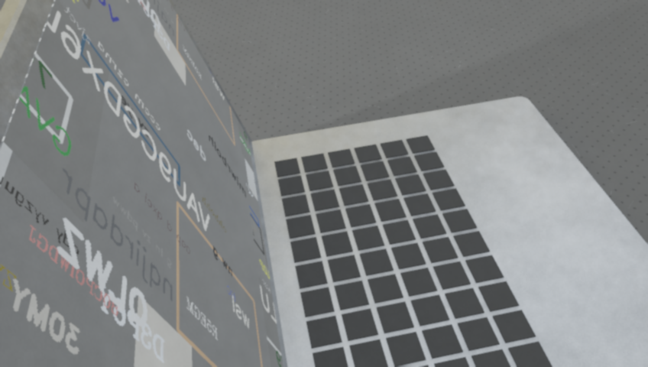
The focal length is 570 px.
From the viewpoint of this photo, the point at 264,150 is 406 mm away.
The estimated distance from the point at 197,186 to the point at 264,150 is 161 mm.
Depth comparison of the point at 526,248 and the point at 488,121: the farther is the point at 488,121.
